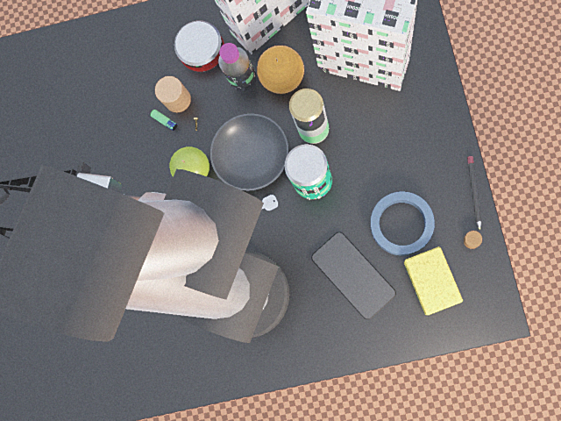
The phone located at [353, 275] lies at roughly 1045 mm from the camera.
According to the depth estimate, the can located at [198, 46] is 1125 mm from the camera.
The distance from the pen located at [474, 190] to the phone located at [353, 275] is 246 mm.
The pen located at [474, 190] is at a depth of 1038 mm.
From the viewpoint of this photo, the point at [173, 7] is 1184 mm away.
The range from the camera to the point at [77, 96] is 1181 mm.
